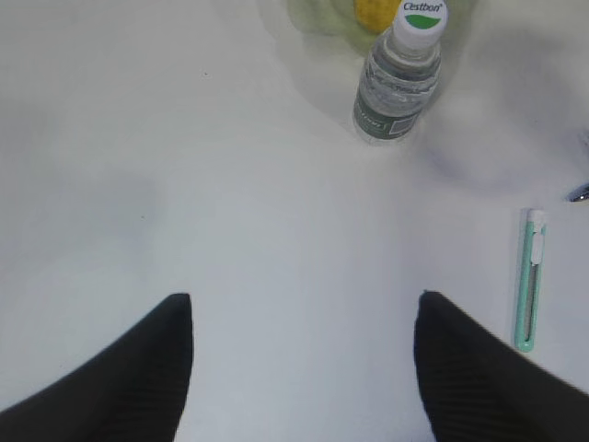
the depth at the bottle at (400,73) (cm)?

32.8 centimetres

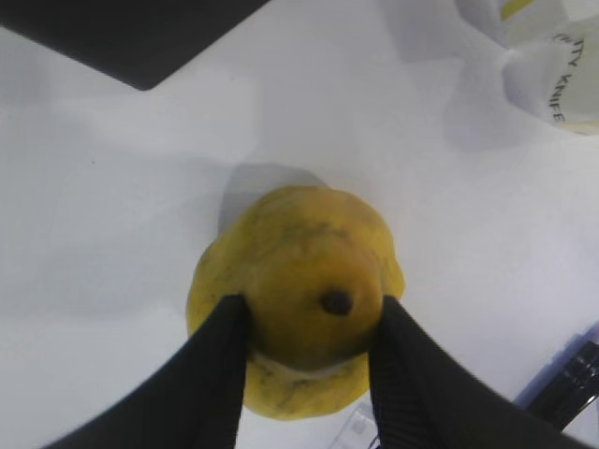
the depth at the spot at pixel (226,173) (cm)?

17.4 centimetres

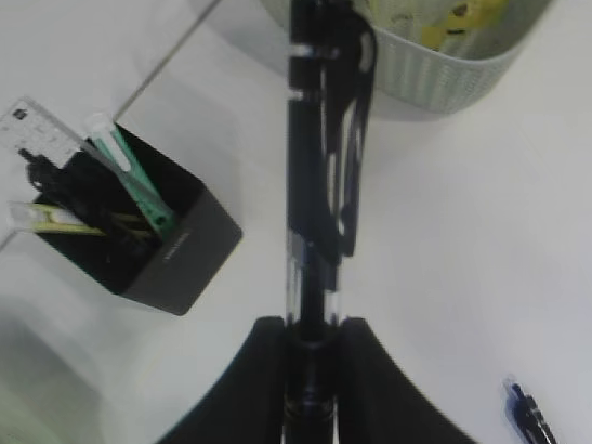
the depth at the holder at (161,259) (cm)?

29.0 centimetres

